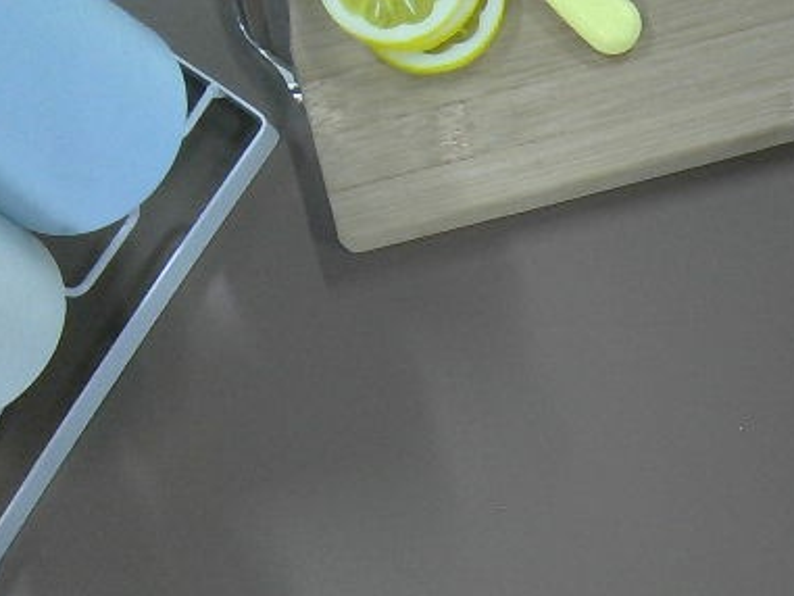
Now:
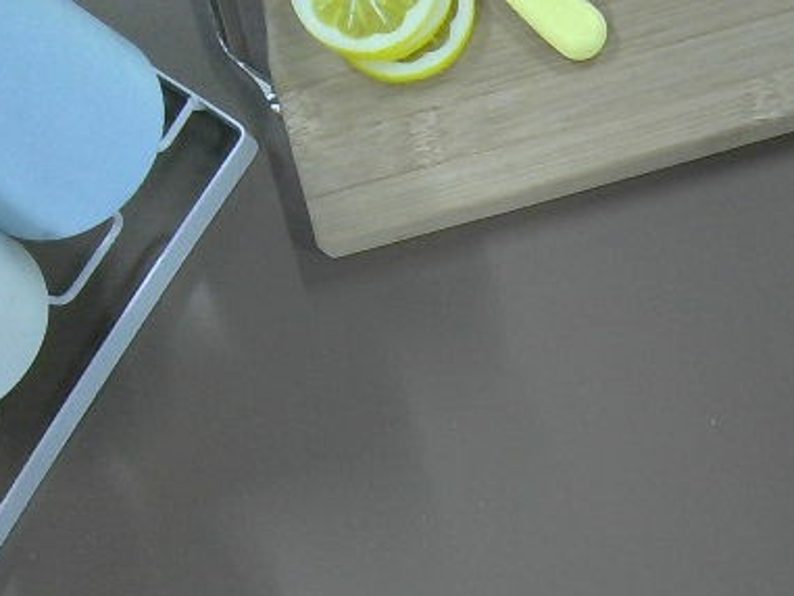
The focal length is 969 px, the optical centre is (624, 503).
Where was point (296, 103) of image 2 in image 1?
[320, 93]
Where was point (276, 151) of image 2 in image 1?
[297, 141]
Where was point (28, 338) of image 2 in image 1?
[44, 336]
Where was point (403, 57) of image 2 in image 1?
[430, 48]
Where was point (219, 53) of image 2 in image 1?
[240, 38]
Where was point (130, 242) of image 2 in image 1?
[147, 232]
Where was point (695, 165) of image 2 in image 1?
[727, 164]
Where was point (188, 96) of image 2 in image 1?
[208, 83]
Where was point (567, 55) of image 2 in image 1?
[600, 49]
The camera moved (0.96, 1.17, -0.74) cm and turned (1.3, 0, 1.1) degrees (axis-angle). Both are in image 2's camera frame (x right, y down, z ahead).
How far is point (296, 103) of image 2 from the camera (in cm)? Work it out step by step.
Match in image 1: (320, 93)
Lens distortion: small
With the camera's turn undone = (320, 93) rotated by (-1.3, 0, -1.1) degrees = (315, 125)
Disparity in y = 125 - 103 = 22 px
Pixels from centre = 125 - 503 = -378 px
Depth = (focal length × move down - pixels from centre × move ahead) / disparity = (969 × 1.17 - (-378) × (-0.74)) / 22 = (1133.73 - 279.72) / 22 = 854.01 / 22 = 38.8 cm
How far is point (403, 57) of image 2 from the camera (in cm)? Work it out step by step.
Match in image 1: (430, 48)
Lens distortion: small
With the camera's turn undone = (430, 48) rotated by (-1.3, 0, -1.1) degrees = (424, 78)
Disparity in x = 424 - 403 = 21 px
Pixels from centre = 424 - 624 = -200 px
Depth = (focal length × move right - pixels from centre × move ahead) / disparity = (969 × 0.96 - (-200) × (-0.74)) / 21 = (930.24 - 148) / 21 = 782.24 / 21 = 37.2 cm
